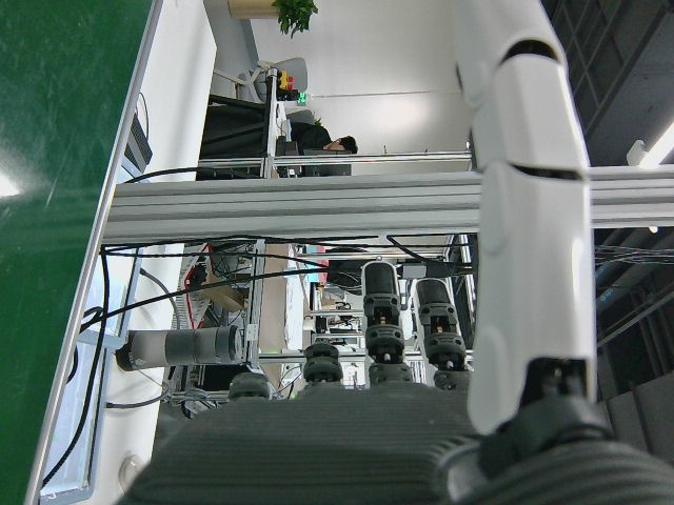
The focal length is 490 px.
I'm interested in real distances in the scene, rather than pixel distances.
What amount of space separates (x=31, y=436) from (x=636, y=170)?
559 mm

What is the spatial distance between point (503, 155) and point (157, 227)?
0.468m

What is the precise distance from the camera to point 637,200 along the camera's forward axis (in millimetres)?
488

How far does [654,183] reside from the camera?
48.9 cm

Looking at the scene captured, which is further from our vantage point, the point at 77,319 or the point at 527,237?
the point at 77,319

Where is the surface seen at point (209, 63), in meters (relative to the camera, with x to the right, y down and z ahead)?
(-0.432, -0.643, 1.629)

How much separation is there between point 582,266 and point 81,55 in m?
0.358

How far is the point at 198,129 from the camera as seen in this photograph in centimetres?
148.9

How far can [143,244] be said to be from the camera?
51.7 centimetres

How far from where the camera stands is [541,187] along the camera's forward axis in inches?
3.16

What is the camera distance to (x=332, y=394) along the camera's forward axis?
108 millimetres

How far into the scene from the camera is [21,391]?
26.5 cm

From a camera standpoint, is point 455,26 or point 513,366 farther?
point 455,26

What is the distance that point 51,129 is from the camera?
0.294 meters

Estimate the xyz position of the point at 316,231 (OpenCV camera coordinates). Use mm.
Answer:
(-23, -25, 505)

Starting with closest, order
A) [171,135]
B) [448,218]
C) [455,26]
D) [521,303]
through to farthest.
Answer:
[521,303] → [455,26] → [448,218] → [171,135]

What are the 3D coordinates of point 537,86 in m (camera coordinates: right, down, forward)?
(0.035, -0.030, 0.085)

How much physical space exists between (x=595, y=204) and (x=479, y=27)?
464 millimetres

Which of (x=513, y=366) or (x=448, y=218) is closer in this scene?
(x=513, y=366)

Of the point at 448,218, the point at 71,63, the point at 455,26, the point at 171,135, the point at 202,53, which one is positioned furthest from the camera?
the point at 202,53

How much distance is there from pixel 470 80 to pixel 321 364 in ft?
0.497

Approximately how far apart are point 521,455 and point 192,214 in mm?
472

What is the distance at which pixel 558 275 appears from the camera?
7.7 centimetres
